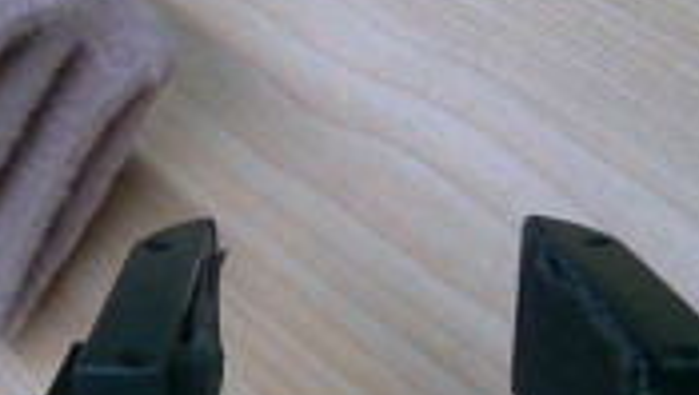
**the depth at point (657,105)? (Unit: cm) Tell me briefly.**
In this image, the depth of point (657,105) is roughly 19.4 cm.

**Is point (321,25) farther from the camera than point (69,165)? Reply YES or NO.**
YES.

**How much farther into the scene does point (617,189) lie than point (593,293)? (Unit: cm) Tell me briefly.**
With point (593,293) set to zero depth, point (617,189) sits at 10.4 cm.

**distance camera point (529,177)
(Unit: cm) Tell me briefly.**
From where the picture was taken, point (529,177) is about 19.1 cm away.

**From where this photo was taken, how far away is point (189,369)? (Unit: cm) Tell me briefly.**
The depth of point (189,369) is 7.7 cm.

